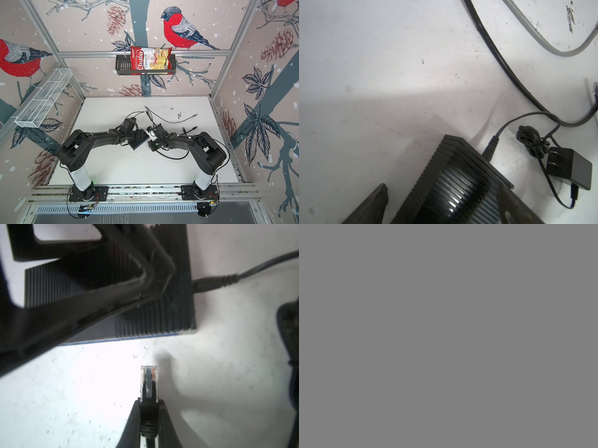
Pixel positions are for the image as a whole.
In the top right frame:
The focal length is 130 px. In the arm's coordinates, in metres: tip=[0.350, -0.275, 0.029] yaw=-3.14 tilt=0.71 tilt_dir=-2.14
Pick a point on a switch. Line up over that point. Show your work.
Switch: at (457, 193)
Where the gripper would land: (439, 190)
Offset right in the picture ≈ 0.009 m
Offset up in the picture ≈ -0.001 m
Picture right, in the arm's axes = (cos(yaw), sin(yaw)) = (cos(-3.14), sin(-3.14)) = (-1.000, -0.002)
Picture up, in the arm's axes = (-sin(yaw), cos(yaw)) = (0.002, -1.000)
Move = offset right * picture right + offset up * picture up = 0.009 * (-1.000, -0.002) + (-0.001) * (0.002, -1.000) = (-0.009, 0.001) m
Goal = tip + move = (0.350, -0.275) + (-0.009, 0.001) = (0.341, -0.274) m
Length of the move = sqrt((-0.009)^2 + 0.001^2) = 0.009 m
Lined up before moving (within 0.02 m)? 0.009 < 0.02, so yes
